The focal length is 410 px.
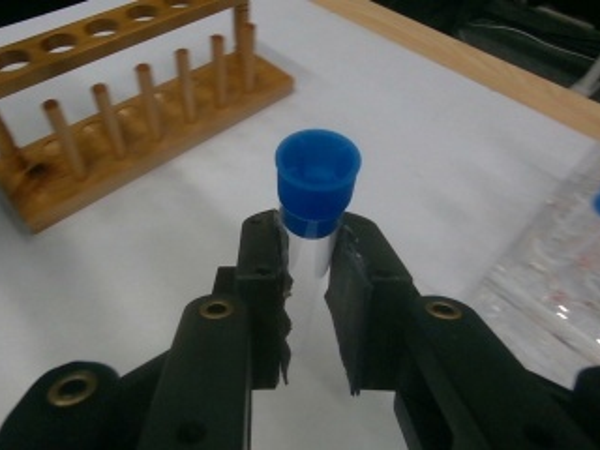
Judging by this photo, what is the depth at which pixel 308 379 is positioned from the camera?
0.216 meters

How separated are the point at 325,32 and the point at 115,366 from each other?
0.382 metres

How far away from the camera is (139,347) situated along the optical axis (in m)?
0.215

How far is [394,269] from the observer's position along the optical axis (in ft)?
0.259

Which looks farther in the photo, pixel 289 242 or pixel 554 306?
pixel 554 306

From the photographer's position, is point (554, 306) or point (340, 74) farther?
point (340, 74)

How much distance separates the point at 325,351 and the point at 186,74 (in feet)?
0.662

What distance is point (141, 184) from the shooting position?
0.937 feet

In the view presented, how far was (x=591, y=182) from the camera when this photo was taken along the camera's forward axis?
0.737 ft

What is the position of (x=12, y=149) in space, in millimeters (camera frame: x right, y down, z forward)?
(-187, -50, 249)

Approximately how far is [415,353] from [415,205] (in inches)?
9.55

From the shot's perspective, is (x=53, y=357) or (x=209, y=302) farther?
(x=53, y=357)

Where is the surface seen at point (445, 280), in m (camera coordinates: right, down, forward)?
(0.090, 0.034, 0.262)

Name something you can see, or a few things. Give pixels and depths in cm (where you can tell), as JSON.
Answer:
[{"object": "blue cap", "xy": [317, 184], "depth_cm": 6.7}, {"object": "wooden rack", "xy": [111, 104]}]

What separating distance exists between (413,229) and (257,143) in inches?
5.33

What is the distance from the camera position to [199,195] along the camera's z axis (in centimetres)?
28.5

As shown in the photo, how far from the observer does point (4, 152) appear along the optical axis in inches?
9.76

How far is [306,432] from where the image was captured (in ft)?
0.656
